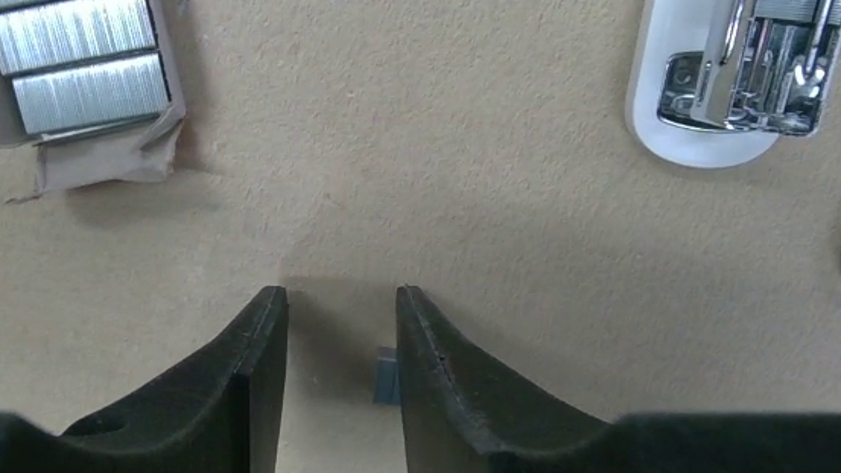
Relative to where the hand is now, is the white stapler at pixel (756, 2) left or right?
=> Easy: right.
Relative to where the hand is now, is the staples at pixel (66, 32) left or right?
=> Easy: left.
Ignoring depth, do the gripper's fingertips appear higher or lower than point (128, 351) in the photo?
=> The gripper's fingertips are higher in the photo.
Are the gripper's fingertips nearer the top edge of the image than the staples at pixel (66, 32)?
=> No.
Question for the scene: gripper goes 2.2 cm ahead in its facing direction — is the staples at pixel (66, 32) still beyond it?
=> Yes.
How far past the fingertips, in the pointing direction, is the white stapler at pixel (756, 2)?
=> About 0.4 in along the axis.
